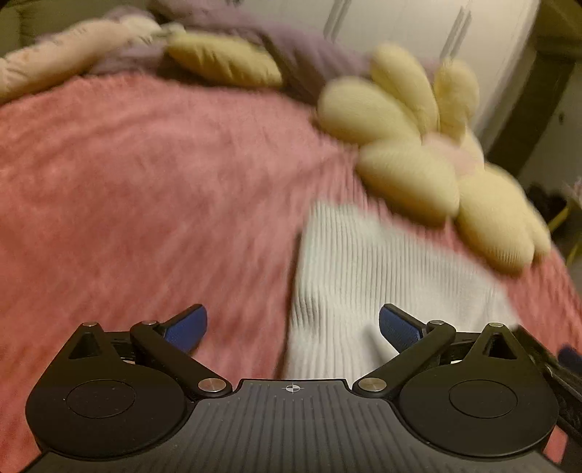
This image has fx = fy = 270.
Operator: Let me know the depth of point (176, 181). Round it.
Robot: About 10 inches.
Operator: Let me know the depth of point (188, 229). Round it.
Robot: About 8 inches.
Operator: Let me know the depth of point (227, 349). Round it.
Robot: About 6 inches.
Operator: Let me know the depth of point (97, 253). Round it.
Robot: About 7 inches.
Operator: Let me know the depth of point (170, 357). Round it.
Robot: About 3 inches.
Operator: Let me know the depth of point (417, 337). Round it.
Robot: About 4 inches.
